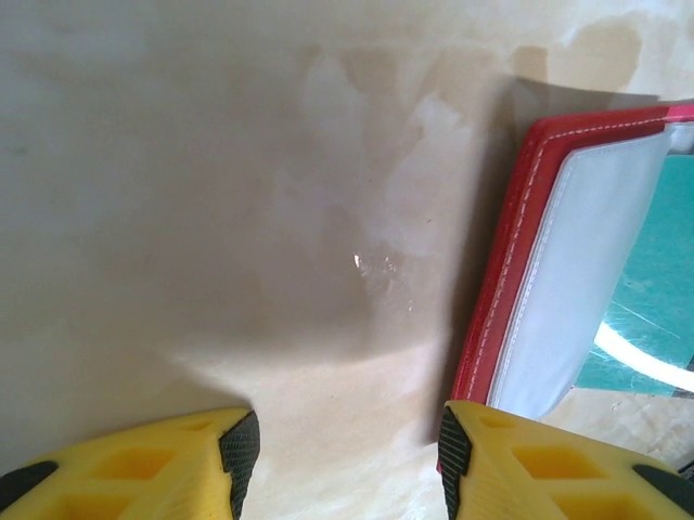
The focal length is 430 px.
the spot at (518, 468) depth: 6.3 cm
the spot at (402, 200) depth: 8.3 cm
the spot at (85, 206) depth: 5.7 cm
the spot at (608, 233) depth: 11.5 cm
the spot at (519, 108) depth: 8.6 cm
